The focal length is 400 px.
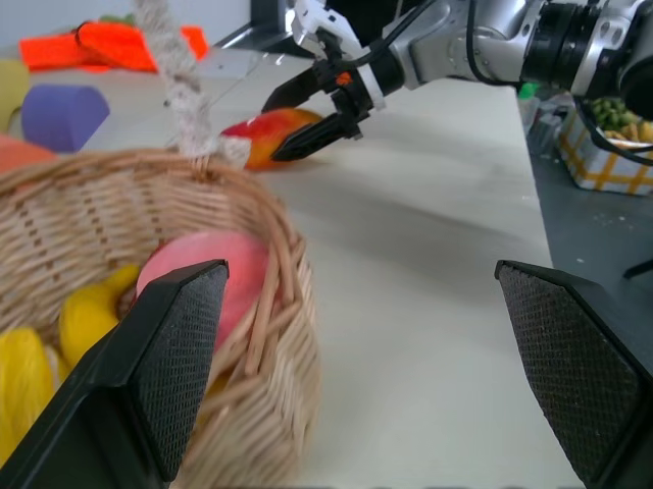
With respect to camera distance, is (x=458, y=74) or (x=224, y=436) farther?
(x=458, y=74)

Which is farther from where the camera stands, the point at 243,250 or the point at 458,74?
the point at 458,74

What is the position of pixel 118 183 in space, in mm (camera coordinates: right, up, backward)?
(-125, 38, -242)

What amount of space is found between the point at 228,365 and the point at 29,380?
105mm

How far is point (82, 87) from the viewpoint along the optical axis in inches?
17.10

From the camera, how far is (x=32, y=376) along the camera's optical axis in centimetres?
16.9

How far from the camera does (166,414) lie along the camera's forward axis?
0.221 feet

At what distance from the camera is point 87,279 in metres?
0.261

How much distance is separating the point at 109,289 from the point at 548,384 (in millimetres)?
237

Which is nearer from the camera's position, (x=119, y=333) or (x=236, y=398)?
(x=119, y=333)

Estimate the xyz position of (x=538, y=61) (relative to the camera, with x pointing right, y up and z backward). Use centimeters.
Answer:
(16.6, 14.6, -31.1)

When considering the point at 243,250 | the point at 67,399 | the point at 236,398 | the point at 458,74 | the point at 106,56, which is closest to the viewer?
the point at 67,399

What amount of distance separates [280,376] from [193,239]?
0.315ft

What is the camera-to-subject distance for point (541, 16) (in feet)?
0.987

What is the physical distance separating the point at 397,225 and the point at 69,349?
25.0 centimetres

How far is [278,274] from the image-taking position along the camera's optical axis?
15.2 centimetres

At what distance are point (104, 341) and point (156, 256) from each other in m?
0.155

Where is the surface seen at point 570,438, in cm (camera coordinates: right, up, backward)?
(4.5, -3.5, -7.3)

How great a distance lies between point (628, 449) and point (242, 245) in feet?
0.535

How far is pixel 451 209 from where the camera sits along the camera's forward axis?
14.56 inches

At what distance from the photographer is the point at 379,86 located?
360 mm

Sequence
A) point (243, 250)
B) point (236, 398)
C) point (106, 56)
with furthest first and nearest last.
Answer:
point (106, 56), point (243, 250), point (236, 398)

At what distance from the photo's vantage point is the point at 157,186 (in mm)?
243
